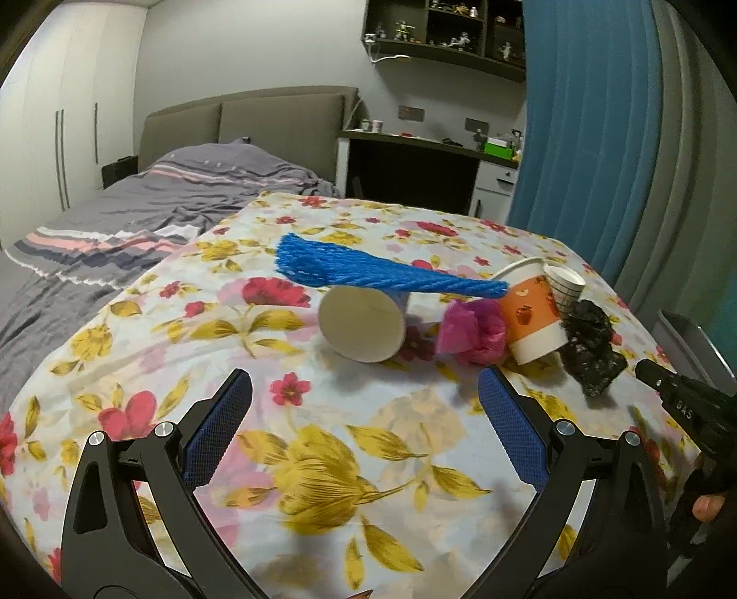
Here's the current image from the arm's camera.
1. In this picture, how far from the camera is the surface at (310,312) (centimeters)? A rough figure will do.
Estimated at 26 cm.
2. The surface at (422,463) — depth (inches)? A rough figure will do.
6 in or so.
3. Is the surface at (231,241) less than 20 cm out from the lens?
No.
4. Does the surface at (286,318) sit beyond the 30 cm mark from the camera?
No.
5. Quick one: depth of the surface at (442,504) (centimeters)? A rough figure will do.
The camera is 12 cm from the surface at (442,504).
